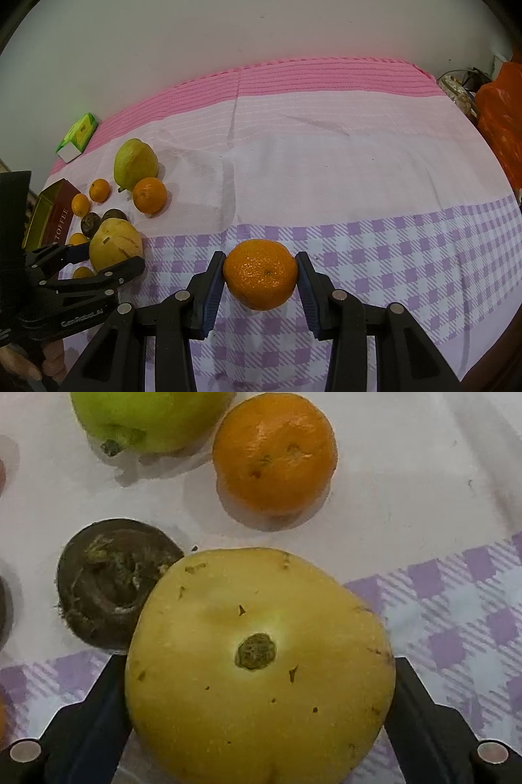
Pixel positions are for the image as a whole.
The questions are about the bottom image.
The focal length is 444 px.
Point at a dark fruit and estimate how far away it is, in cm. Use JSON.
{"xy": [116, 582], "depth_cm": 12.4}
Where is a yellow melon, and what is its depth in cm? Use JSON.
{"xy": [260, 675], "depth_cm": 9.0}
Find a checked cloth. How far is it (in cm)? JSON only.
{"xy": [508, 636], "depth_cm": 14.3}
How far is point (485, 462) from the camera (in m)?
0.169
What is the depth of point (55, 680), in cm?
13.3
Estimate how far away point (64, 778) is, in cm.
6.8
